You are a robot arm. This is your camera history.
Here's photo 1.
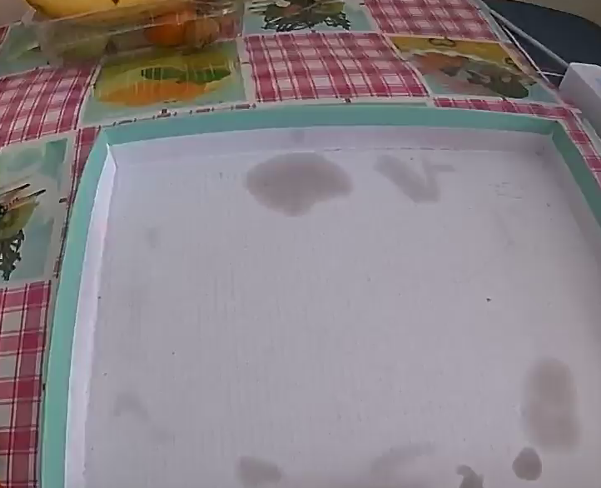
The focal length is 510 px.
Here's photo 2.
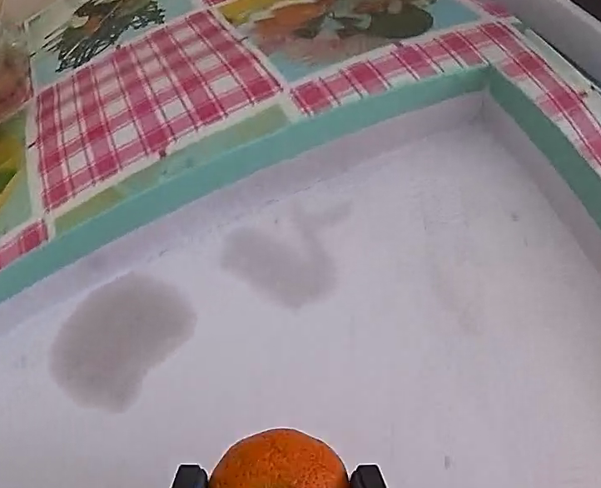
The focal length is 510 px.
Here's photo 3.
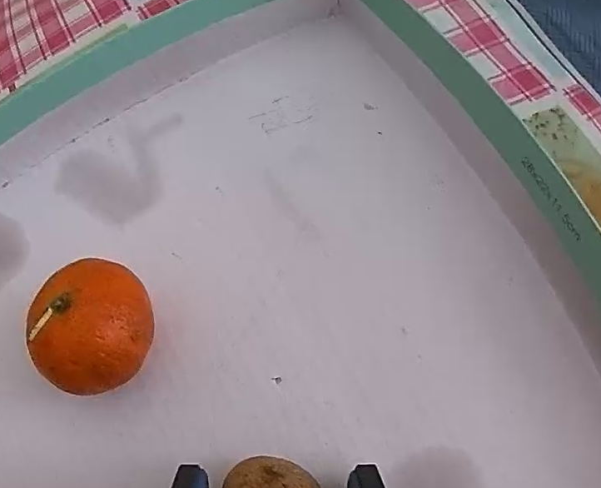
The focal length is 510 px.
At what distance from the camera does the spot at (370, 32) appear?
Approx. 163mm
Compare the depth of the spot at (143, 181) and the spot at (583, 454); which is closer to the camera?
The spot at (583, 454)
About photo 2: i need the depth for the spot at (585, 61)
Approx. 213mm
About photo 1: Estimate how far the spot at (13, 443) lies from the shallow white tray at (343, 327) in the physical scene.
Approx. 153mm
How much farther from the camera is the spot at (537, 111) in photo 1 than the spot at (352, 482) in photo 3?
229mm
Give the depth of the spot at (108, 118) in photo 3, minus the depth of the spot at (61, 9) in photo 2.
-157mm
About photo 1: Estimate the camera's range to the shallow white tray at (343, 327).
Approx. 219mm
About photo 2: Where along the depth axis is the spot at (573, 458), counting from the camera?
Approx. 126mm
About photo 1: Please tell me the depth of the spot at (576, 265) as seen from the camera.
Approx. 250mm
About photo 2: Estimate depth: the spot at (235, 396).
Approx. 151mm
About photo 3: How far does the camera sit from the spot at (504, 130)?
Approx. 126mm
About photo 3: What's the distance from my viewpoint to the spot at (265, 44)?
Approx. 171mm
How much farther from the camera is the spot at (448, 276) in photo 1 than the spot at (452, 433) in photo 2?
104mm
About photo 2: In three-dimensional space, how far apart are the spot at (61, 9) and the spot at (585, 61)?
Approx. 338mm
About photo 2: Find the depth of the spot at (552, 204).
Approx. 170mm
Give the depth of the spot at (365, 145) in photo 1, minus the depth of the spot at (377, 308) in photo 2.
133mm
